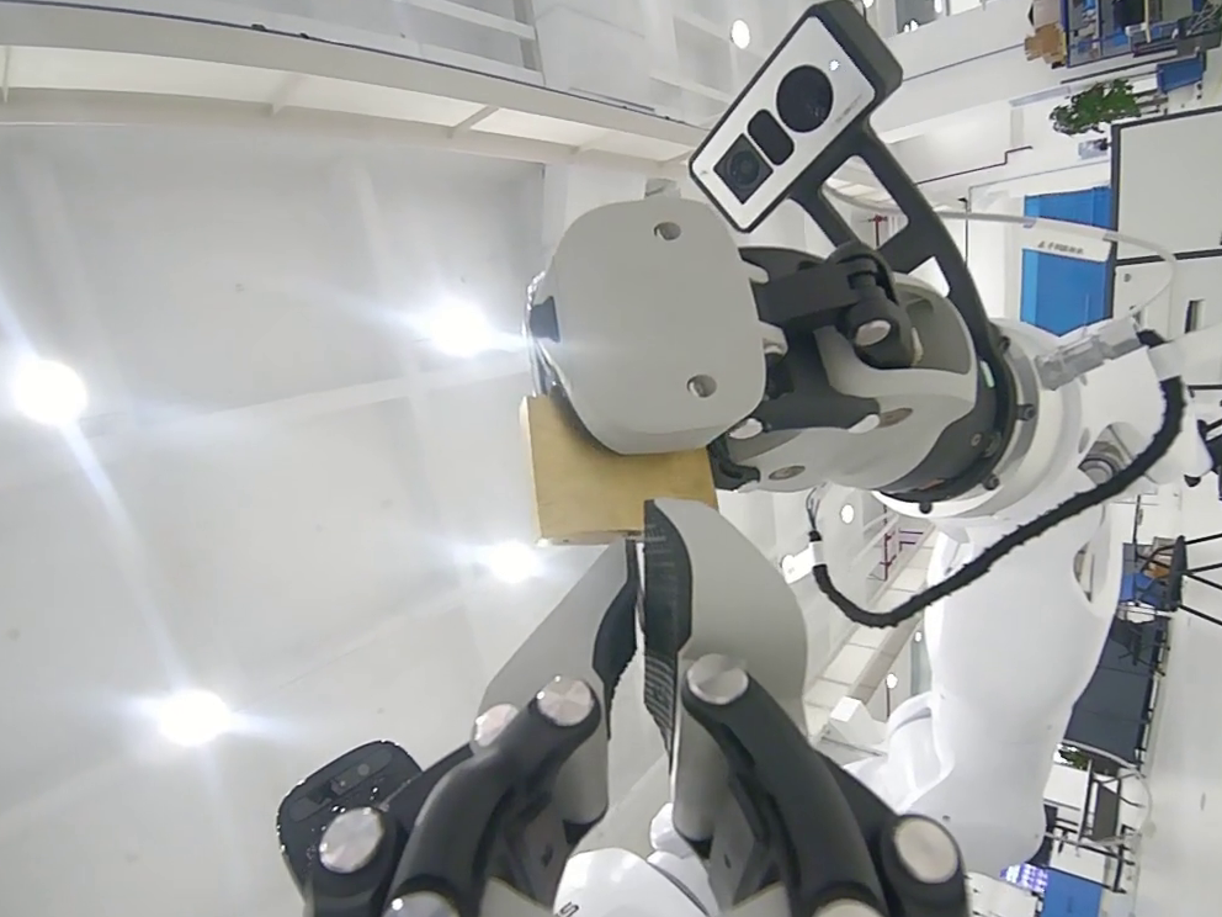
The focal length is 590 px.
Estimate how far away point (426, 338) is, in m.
3.028
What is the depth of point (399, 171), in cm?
283.6
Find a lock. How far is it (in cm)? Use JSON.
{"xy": [595, 486], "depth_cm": 13.8}
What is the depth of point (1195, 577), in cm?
326.4
